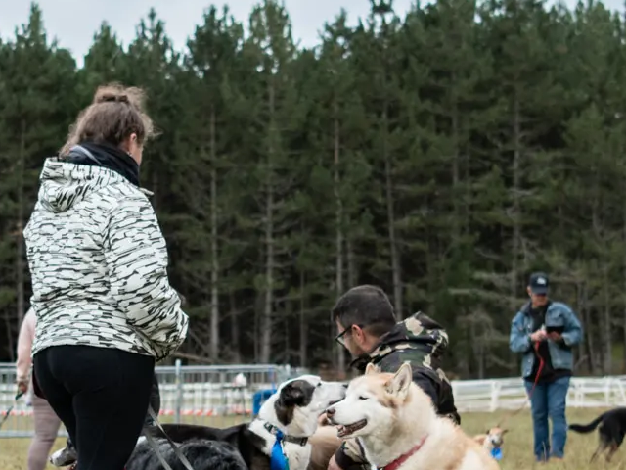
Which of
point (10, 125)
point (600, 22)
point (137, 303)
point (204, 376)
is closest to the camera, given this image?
point (137, 303)

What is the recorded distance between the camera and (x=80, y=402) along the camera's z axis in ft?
12.9

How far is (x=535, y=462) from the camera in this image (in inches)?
425

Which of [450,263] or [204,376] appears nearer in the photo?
[204,376]

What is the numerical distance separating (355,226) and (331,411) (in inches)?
1456

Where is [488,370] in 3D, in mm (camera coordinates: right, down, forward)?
(5537, 4362, 40776)

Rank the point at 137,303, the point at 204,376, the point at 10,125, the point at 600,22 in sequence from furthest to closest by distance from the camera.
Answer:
the point at 600,22, the point at 10,125, the point at 204,376, the point at 137,303

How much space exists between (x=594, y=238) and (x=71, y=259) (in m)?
40.5

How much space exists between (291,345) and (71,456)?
38.5 metres

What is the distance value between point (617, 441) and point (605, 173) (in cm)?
3181

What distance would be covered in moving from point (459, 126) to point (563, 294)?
6.62 m

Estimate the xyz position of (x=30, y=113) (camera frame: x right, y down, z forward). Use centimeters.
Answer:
(-905, -391, 3979)

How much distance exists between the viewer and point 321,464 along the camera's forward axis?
5.05 m

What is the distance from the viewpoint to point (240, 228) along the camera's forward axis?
41.0m

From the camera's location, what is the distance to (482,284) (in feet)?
138

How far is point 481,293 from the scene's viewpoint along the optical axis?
40.1 metres

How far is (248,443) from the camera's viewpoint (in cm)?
488

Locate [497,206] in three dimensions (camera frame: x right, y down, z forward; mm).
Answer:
(5997, -902, 42633)

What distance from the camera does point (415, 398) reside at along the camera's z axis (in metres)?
4.38

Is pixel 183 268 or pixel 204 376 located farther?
pixel 183 268

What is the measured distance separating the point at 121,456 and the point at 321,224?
37.5 metres

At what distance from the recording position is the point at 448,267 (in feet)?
136

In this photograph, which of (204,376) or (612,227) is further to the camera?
(612,227)
